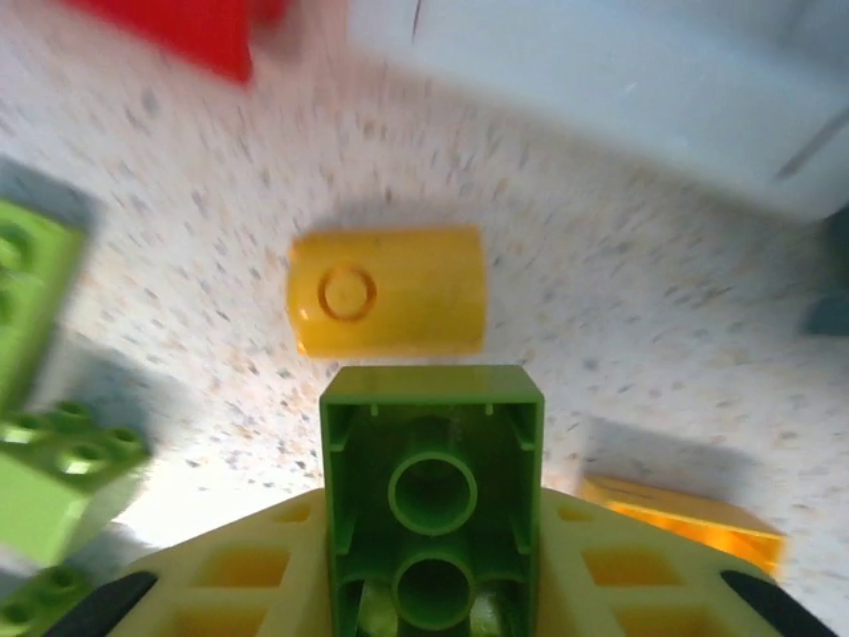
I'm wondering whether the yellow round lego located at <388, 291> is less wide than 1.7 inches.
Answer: yep
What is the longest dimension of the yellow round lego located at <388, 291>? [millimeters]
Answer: around 47 millimeters
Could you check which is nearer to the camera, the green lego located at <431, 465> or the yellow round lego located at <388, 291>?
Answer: The green lego sits closer.
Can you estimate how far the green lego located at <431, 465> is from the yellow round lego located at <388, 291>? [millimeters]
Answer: About 50 millimeters, straight-line.
